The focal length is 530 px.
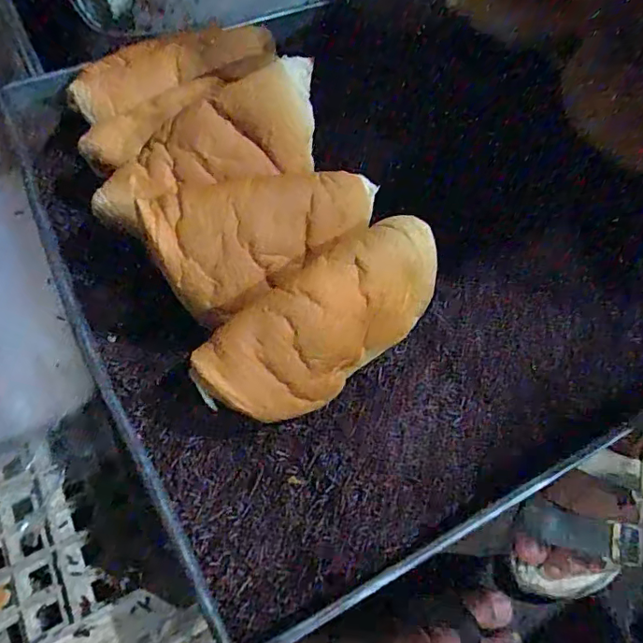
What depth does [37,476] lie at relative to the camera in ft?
1.10

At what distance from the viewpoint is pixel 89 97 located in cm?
36.9

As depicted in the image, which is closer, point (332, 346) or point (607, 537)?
point (332, 346)

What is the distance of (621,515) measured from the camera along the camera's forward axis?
1.595ft

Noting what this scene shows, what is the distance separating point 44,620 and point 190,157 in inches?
10.94

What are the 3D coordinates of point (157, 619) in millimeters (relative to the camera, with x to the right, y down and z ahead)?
(-95, 172, 305)

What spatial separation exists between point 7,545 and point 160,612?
102 mm

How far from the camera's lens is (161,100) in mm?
355

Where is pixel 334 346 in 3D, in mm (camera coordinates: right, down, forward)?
(7, 13, 286)

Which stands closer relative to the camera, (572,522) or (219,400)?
(219,400)

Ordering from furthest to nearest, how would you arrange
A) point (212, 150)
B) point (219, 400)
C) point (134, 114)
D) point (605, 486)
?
1. point (605, 486)
2. point (134, 114)
3. point (212, 150)
4. point (219, 400)

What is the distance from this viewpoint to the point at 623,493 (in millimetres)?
485

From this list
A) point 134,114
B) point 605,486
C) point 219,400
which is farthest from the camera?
point 605,486

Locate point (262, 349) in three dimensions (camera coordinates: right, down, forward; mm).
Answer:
(-31, 14, 273)

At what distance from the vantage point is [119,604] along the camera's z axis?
30.1 cm

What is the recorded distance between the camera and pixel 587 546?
49.4cm

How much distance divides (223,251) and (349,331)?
8.1 cm

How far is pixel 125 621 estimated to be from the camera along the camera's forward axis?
0.30m

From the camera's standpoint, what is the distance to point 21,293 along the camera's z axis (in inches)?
15.40

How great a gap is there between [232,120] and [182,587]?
0.919 ft

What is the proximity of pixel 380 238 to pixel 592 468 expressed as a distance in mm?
339

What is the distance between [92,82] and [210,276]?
0.20 meters

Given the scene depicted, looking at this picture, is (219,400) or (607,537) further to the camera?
(607,537)
